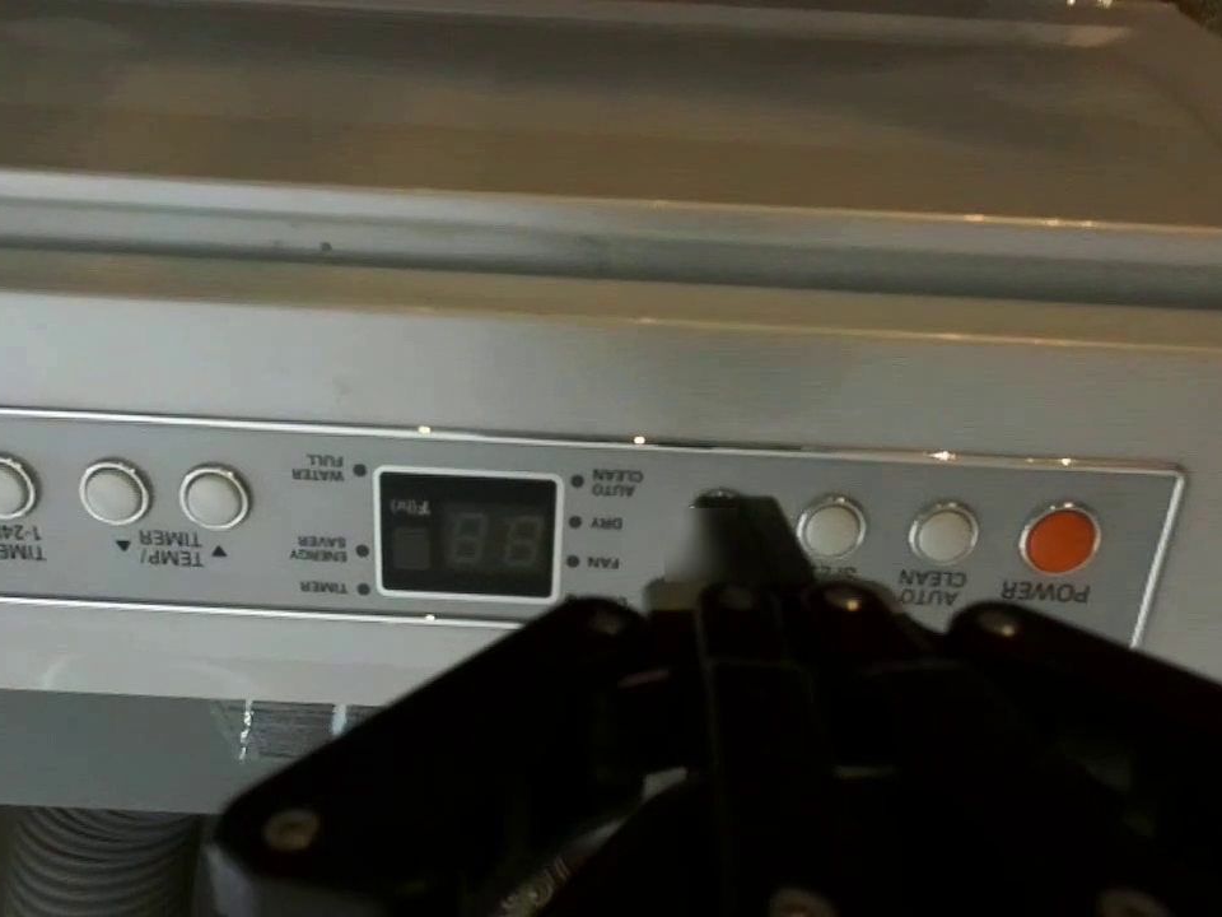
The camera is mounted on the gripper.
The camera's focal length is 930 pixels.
**Question:** To put a marker next to the dark display on the side nearest the orange power button at x=1060, y=540, should it go on the left or right of the dark display in the photo?
[A] right [B] left
**Answer:** A

**Question:** Compared with the speed button at x=834, y=526, which side edge of the frame is the orange power button at x=1060, y=540 farther from, left or right?
[A] right [B] left
**Answer:** B

**Question:** On which side should I place a label so it sits over the speed button at x=834, y=526, left or right?
[A] left [B] right
**Answer:** B

